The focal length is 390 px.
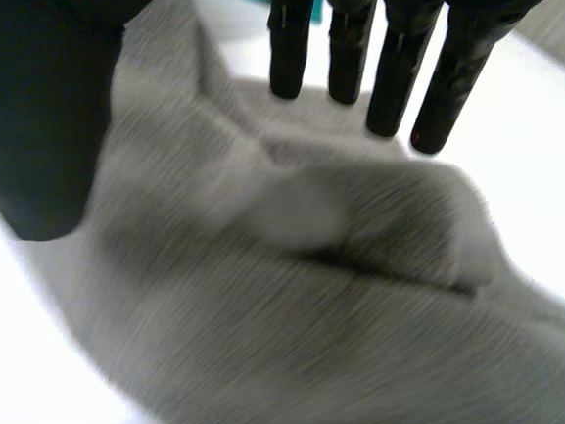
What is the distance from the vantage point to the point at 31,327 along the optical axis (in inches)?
7.53

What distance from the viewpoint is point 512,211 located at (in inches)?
12.78

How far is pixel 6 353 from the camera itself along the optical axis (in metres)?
0.18

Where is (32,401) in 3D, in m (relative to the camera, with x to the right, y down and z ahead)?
(-0.115, 0.088, 0.175)

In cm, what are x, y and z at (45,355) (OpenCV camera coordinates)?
(-11.6, 7.1, 18.6)

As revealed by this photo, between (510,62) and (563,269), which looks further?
(510,62)

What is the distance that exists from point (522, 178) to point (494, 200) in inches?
2.24

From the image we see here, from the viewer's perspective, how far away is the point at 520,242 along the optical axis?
11.96 inches

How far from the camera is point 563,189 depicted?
0.36 m

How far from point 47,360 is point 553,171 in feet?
1.45

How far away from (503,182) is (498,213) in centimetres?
4.5

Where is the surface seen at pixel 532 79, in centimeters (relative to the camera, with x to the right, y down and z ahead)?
(32.9, -17.4, 50.7)

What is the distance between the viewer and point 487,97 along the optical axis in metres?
0.44

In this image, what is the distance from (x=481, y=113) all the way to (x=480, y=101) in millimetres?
24

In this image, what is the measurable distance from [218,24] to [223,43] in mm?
32

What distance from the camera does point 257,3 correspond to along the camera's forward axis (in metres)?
0.44

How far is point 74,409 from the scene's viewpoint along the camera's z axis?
17.6 cm

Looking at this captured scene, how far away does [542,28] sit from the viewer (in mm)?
616
